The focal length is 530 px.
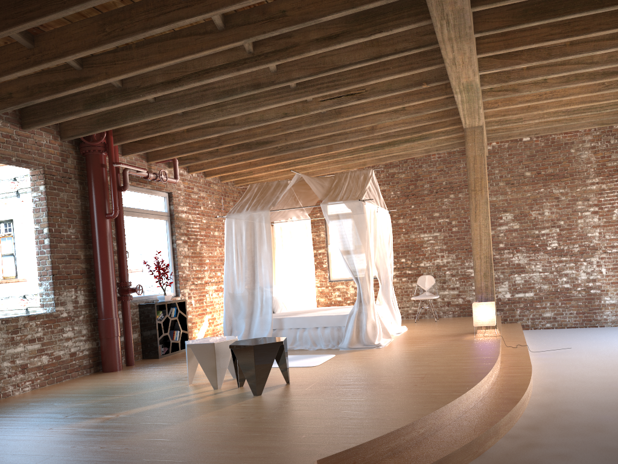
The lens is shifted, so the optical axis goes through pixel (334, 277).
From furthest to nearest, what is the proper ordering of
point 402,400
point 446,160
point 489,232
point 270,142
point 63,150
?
point 446,160 → point 270,142 → point 489,232 → point 63,150 → point 402,400

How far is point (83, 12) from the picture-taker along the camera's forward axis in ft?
14.8

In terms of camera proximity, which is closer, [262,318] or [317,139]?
[262,318]

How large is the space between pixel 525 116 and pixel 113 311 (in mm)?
7239

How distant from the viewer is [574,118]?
9364 mm

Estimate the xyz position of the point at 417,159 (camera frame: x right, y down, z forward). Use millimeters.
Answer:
(1656, -2420, 10845)

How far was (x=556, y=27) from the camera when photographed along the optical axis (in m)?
5.64

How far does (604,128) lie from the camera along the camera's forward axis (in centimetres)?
981

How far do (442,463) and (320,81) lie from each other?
4708 mm

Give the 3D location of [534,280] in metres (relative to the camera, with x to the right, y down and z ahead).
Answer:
(3.84, 0.04, 10.27)

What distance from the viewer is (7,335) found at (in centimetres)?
598

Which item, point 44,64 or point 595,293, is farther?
point 595,293

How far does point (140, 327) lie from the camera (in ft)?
26.7

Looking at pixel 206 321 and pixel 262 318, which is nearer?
pixel 262 318

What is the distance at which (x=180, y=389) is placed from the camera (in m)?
5.65

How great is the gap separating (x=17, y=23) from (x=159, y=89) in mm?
1759

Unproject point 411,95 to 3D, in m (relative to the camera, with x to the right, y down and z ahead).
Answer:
(1.03, -2.49, 7.29)

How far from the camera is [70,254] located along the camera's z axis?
6.94 meters

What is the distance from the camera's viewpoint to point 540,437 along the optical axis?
4.24 metres

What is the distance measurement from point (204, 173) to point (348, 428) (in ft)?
24.9

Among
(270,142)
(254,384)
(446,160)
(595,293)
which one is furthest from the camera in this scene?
(446,160)

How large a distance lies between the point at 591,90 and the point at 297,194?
15.6 ft

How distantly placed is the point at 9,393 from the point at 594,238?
957cm
